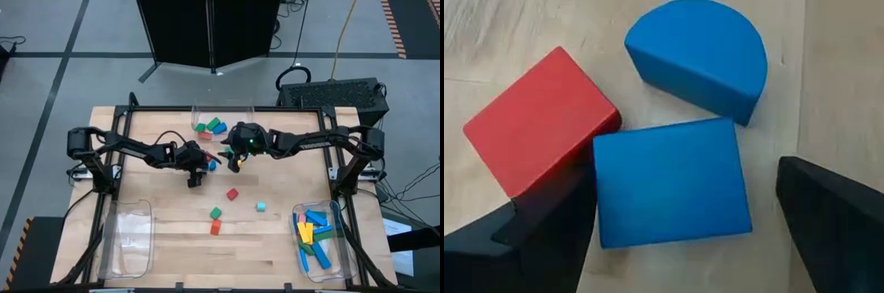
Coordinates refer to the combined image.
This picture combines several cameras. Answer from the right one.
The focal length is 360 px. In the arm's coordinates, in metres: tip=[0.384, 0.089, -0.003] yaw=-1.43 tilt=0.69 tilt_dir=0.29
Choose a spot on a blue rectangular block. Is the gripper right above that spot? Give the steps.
Blue rectangular block: pixel (670, 182)
Spot straight below the gripper: (687, 177)
Gap right in the picture ≈ -0.004 m
Gap up in the picture ≈ -0.005 m
Picture right, in the arm's axes = (cos(yaw), sin(yaw)) = (cos(-1.43), sin(-1.43)) = (0.140, -0.990)
Picture up, in the arm's axes = (-sin(yaw), cos(yaw)) = (0.990, 0.140)
Move = gap right · picture right + gap up · picture up = -0.004 · (0.140, -0.990) + (-0.005) · (0.990, 0.140) = (-0.006, 0.003) m
Target = tip + move = (0.384, 0.089) + (-0.006, 0.003) = (0.378, 0.092) m
Length of the move = √((-0.006)² + 0.003²) = 0.007 m
Lined up (within 0.02 m)? 0.007 < 0.02, so yes
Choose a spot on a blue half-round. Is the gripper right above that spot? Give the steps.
Blue half-round: pixel (702, 57)
Spot straight below the gripper: (687, 177)
Gap right in the picture ≈ 0.006 m
Gap up in the picture ≈ 0.025 m
Picture right, in the arm's axes = (cos(yaw), sin(yaw)) = (cos(-1.43), sin(-1.43)) = (0.140, -0.990)
Picture up, in the arm's axes = (-sin(yaw), cos(yaw)) = (0.990, 0.140)
Move = gap right · picture right + gap up · picture up = 0.006 · (0.140, -0.990) + 0.025 · (0.990, 0.140) = (0.026, -0.002) m
Target = tip + move = (0.384, 0.089) + (0.026, -0.002) = (0.410, 0.087) m
Length of the move = √(0.026² + (-0.002)²) = 0.026 m
Lined up (within 0.02 m)? 0.026 ≥ 0.02, so no
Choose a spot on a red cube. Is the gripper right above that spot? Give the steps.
Red cube: pixel (541, 121)
Spot straight below the gripper: (687, 177)
Gap right in the picture ≈ -0.039 m
Gap up in the picture ≈ 0.013 m
Picture right, in the arm's axes = (cos(yaw), sin(yaw)) = (cos(-1.43), sin(-1.43)) = (0.140, -0.990)
Picture up, in the arm's axes = (-sin(yaw), cos(yaw)) = (0.990, 0.140)
Move = gap right · picture right + gap up · picture up = -0.039 · (0.140, -0.990) + 0.013 · (0.990, 0.140) = (0.007, 0.040) m
Target = tip + move = (0.384, 0.089) + (0.007, 0.040) = (0.391, 0.129) m
Length of the move = √(0.007² + 0.040²) = 0.041 m
Lined up (within 0.02 m)? 0.041 ≥ 0.02, so no
